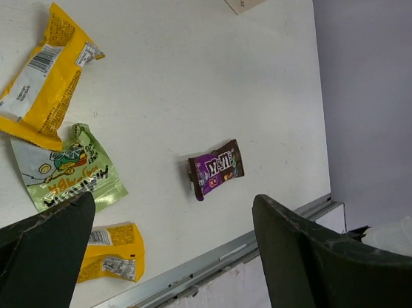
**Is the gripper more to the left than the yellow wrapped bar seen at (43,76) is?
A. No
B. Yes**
A. No

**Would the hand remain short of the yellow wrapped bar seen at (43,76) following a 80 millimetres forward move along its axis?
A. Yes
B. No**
A. Yes

